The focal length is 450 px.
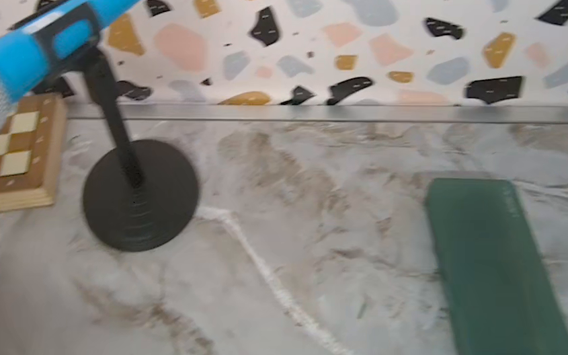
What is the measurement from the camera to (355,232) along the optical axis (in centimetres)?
42.0

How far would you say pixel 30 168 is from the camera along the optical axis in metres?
0.399

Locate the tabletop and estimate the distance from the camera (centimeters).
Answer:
(269, 305), 37.7 centimeters

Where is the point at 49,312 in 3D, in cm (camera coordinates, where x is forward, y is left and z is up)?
(35.9, 19.9, -10.6)

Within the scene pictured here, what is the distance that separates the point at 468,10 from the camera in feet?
1.509

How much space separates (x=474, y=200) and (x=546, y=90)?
203mm

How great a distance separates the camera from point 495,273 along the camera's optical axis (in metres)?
0.375

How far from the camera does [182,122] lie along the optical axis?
0.487m

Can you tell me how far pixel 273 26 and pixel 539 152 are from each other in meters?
0.280

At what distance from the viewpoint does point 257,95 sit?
0.525m

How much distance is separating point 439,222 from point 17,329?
1.170 feet

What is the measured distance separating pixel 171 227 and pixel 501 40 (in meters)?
0.368

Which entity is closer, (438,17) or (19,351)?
(19,351)

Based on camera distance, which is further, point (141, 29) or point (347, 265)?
point (141, 29)

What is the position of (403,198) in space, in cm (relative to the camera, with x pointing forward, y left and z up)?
(44.3, -10.4, -1.6)

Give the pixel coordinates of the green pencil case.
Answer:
(513, 319)

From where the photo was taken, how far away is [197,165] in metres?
0.452

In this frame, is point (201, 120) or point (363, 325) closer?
point (363, 325)

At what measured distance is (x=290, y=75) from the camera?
507 mm
